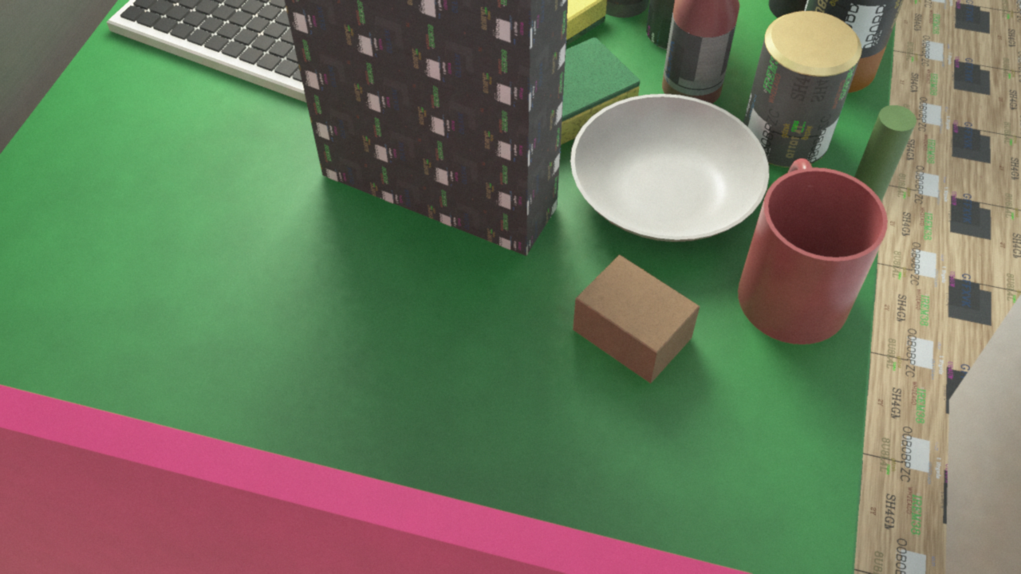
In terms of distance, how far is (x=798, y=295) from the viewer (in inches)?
28.37

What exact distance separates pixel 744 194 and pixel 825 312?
136mm

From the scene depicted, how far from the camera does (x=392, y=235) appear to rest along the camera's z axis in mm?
827

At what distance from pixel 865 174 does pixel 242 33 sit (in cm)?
55.8

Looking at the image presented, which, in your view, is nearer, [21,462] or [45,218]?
[21,462]

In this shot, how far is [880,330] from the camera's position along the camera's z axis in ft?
5.26

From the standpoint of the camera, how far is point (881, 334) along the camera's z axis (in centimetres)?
159.9

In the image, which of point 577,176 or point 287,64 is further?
point 287,64

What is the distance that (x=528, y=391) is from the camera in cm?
74.2

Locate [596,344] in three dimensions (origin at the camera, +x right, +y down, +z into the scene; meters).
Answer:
(0.063, 0.042, 0.762)

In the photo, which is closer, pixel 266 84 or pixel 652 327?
pixel 652 327

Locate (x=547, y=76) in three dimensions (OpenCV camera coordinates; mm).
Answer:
(25, -141, 696)

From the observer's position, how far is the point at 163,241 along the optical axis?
0.82 meters

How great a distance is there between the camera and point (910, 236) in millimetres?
1714

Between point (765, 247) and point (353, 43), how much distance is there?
31.8cm

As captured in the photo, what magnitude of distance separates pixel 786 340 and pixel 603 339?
137 mm

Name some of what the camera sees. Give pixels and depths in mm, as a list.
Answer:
- cylinder (885, 147): 787 mm
- bowl (669, 167): 865 mm

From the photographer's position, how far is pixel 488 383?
0.75 metres
